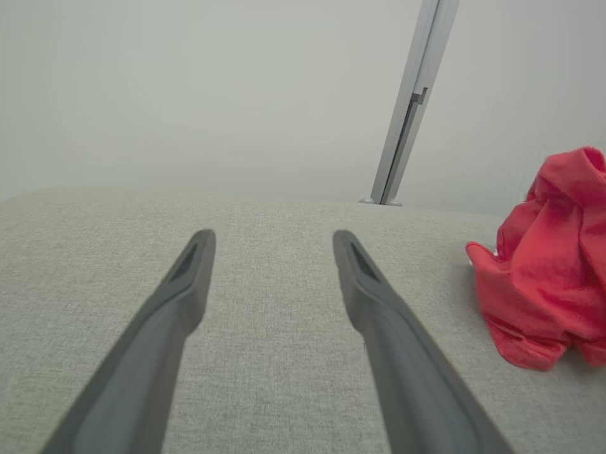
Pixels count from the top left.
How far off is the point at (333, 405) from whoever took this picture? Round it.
Roughly 19 centimeters.
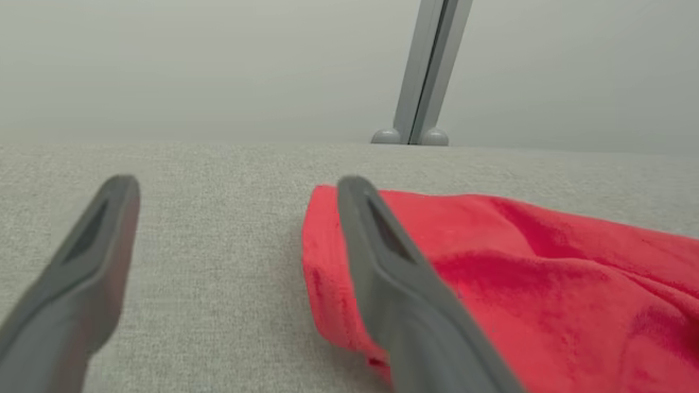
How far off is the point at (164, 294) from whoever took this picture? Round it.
Roughly 24 centimeters.
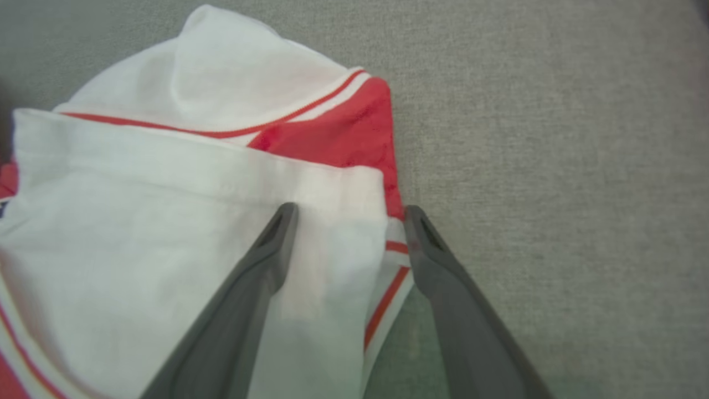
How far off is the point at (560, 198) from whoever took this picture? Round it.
Roughly 10 centimeters.
